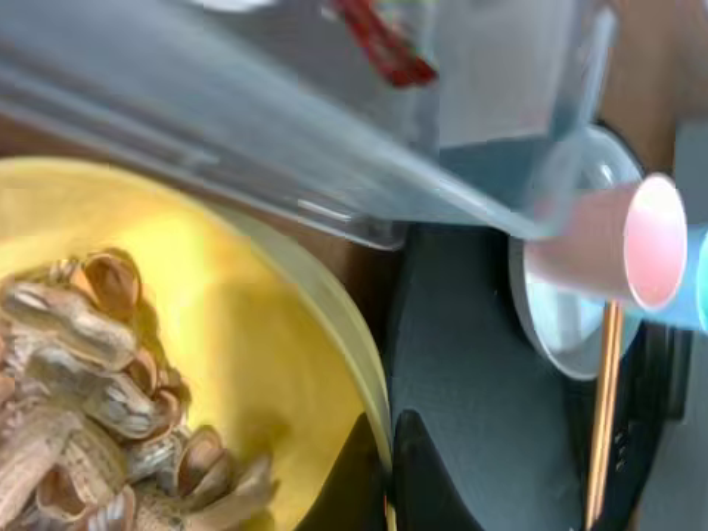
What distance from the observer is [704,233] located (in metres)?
0.294

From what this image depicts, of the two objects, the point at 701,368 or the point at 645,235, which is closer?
the point at 645,235

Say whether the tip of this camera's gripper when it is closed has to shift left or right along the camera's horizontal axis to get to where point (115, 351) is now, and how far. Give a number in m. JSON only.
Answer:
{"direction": "left", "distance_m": 0.070}

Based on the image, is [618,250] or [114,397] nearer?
[114,397]

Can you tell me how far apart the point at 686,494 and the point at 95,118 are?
539 millimetres

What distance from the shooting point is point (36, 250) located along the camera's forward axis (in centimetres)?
12.5

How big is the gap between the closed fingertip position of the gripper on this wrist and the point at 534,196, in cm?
11.9

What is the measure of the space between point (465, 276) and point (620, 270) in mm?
89

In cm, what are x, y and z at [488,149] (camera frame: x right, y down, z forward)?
(6.0, -5.2, 20.9)

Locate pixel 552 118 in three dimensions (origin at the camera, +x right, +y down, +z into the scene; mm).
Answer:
(80, -59, 186)

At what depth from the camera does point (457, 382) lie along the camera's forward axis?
292mm

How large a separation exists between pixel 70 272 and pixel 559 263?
244 millimetres

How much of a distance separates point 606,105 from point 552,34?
0.243 m

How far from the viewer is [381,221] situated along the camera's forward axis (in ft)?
0.828

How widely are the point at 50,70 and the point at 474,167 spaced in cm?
16.5

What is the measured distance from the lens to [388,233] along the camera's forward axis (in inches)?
10.12

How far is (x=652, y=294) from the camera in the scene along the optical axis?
10.33 inches

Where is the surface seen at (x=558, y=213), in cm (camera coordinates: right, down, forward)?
(7.6, -1.9, 17.2)

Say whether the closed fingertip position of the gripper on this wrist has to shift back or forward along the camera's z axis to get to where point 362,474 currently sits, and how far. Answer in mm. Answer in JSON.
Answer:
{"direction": "back", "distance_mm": 27}

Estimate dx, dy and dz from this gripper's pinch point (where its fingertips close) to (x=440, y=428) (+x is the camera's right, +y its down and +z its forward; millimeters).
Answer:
(45, 64, 190)

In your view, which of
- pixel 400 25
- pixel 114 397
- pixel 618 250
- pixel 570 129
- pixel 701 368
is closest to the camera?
pixel 114 397

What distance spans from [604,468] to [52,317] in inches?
15.64

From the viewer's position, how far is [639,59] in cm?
42.9

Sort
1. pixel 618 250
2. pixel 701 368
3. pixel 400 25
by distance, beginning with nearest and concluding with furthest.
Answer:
1. pixel 618 250
2. pixel 400 25
3. pixel 701 368

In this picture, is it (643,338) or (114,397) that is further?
(643,338)

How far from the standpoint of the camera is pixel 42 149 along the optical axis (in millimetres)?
175

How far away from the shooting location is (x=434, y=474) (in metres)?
0.067
